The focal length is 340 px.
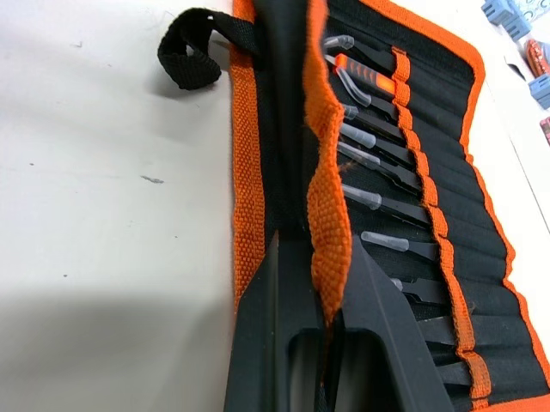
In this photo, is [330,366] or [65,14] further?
[65,14]

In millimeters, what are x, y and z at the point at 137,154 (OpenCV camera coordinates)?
(-40, -14, 98)

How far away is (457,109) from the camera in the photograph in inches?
8.37

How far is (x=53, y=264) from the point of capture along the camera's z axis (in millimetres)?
77

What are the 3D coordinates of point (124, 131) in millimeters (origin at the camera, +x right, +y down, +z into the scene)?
(-44, -21, 98)

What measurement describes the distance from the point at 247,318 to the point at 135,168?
2.25 inches

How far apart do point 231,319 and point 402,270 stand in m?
0.073

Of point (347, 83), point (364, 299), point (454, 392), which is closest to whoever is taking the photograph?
point (364, 299)

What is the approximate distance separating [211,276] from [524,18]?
0.585 metres

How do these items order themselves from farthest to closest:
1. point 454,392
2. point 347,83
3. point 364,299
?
point 347,83 > point 454,392 > point 364,299

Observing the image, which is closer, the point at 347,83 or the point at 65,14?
the point at 65,14

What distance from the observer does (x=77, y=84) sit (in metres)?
0.096

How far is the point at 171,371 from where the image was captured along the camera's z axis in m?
0.081

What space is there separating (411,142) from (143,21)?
0.430 ft

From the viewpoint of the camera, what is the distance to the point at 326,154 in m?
0.084

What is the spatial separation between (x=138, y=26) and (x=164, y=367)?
0.359 ft

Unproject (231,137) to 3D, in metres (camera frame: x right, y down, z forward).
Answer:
(-0.015, -0.023, 0.117)

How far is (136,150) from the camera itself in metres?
0.098

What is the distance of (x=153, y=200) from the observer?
9.5 centimetres

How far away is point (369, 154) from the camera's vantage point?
0.149 m

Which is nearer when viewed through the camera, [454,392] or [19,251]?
[19,251]

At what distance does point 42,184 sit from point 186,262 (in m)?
0.040

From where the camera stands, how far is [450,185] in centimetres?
17.7
